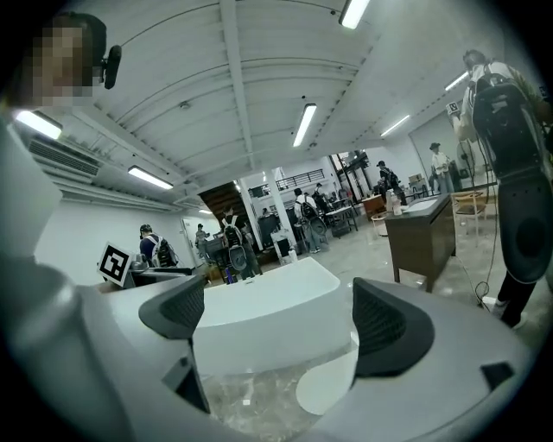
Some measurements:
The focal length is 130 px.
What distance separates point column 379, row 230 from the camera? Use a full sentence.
Seen from the camera, point column 379, row 230 lies at a depth of 240.2 cm.
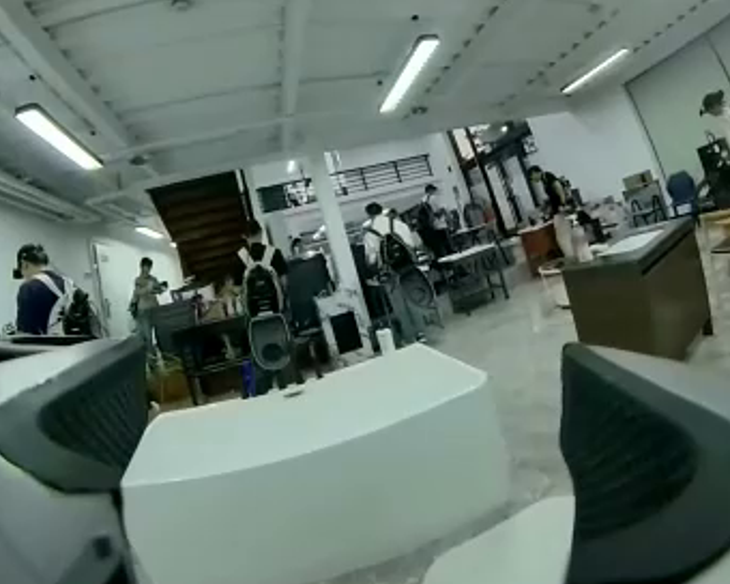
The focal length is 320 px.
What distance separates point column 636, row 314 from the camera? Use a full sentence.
Seen from the camera, point column 636, row 314 lies at a depth of 128.5 cm.
